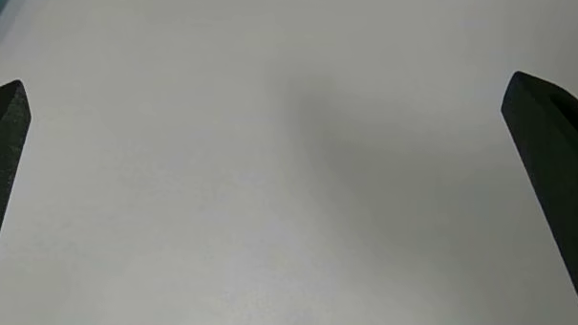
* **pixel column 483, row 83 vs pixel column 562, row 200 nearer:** pixel column 562, row 200
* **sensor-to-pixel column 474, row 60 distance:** 24.8 centimetres
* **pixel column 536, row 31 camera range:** 24.6 centimetres
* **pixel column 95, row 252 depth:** 26.5 centimetres
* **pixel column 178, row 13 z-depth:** 27.0 centimetres
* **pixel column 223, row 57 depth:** 26.5 centimetres
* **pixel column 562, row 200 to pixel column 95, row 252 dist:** 20.5 centimetres
